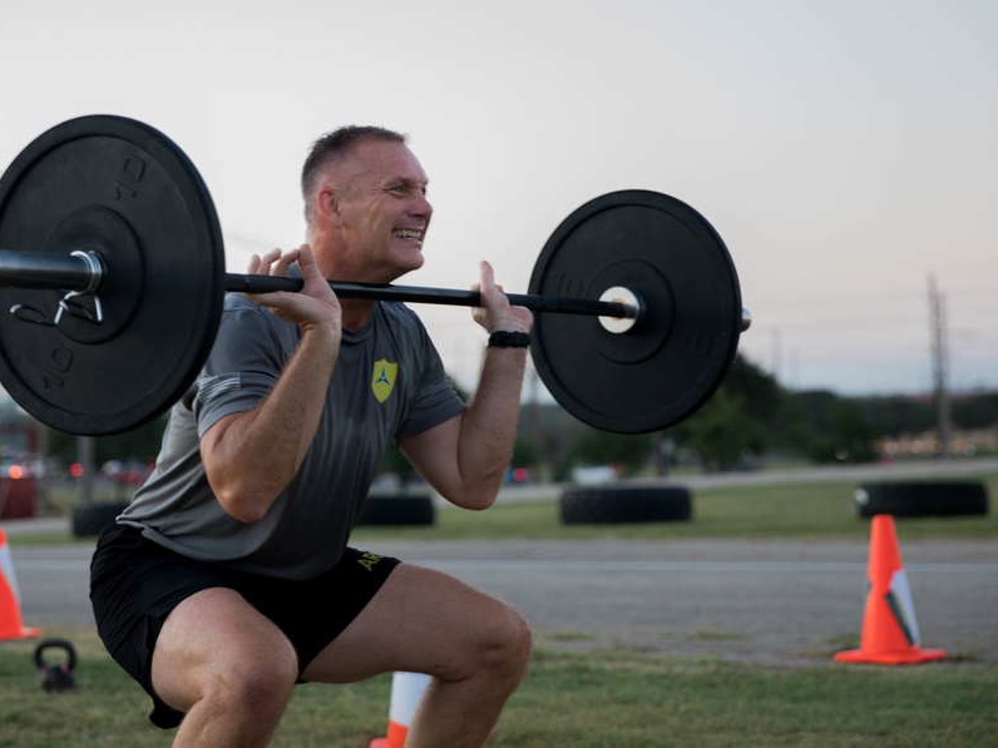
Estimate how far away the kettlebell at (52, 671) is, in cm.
561.3
